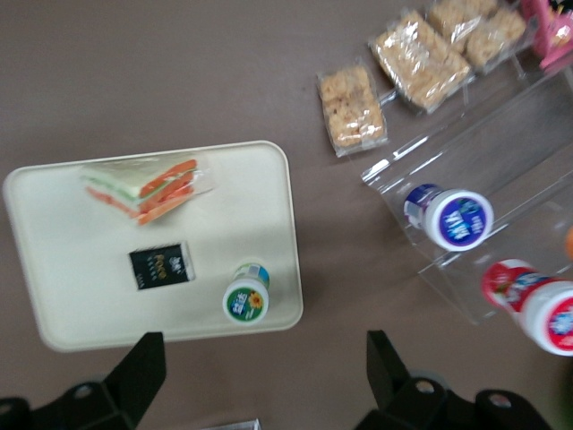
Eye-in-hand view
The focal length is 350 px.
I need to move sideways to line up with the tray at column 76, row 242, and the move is 29 centimeters left.
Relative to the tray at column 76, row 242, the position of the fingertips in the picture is lower.
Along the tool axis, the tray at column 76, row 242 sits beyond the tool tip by 32 centimeters.
